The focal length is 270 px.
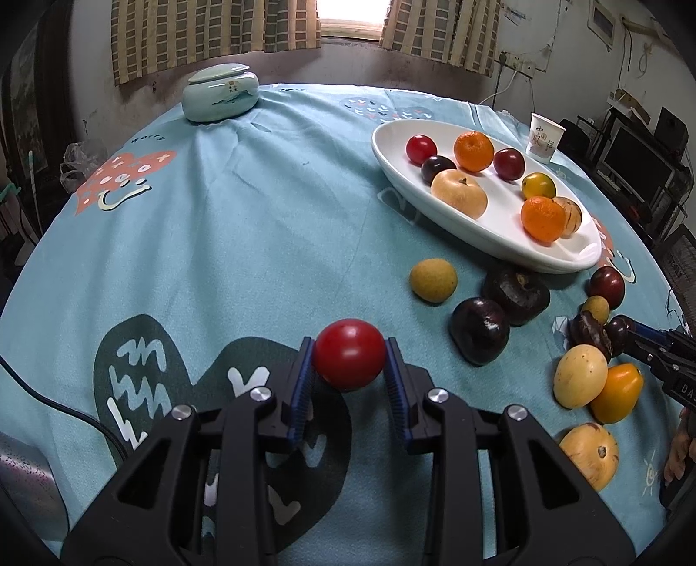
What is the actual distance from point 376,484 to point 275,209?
0.185 metres

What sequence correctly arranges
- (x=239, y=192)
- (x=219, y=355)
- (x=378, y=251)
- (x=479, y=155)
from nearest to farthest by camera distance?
(x=219, y=355), (x=378, y=251), (x=239, y=192), (x=479, y=155)

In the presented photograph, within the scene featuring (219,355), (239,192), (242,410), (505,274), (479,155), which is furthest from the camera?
(479,155)

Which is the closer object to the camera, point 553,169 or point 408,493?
point 408,493

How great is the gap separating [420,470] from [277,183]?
0.227 m

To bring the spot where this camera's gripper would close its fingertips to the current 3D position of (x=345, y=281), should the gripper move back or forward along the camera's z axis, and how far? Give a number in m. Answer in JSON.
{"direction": "forward", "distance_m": 0.025}

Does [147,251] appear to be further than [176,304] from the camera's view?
Yes

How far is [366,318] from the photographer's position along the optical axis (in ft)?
0.463

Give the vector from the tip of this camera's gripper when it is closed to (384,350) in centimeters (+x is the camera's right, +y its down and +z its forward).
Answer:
(1.6, -0.4, -2.1)

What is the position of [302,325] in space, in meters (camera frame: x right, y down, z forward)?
(-0.023, 0.025, 0.133)

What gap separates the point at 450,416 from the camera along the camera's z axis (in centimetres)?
6.6

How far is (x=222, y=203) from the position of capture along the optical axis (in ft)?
0.623

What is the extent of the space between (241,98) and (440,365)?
0.441 meters

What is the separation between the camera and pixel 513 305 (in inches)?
5.33

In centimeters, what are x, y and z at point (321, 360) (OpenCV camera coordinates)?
(-1.1, 3.5, 10.6)

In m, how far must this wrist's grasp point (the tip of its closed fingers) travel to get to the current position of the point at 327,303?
0.026

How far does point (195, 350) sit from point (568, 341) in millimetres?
236

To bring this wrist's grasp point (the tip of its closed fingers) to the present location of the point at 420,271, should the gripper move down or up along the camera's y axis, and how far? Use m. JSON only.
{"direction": "up", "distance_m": 0.038}

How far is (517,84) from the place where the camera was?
0.810 m

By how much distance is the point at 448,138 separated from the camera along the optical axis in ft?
0.959

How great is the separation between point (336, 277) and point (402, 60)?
3.548 feet

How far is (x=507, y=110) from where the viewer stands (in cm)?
91.1

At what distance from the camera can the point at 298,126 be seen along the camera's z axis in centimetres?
30.9

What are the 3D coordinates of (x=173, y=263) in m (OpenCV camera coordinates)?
(-0.114, -0.008, 0.148)

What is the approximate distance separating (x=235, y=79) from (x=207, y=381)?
420 millimetres

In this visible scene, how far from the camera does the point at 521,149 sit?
1.285 feet
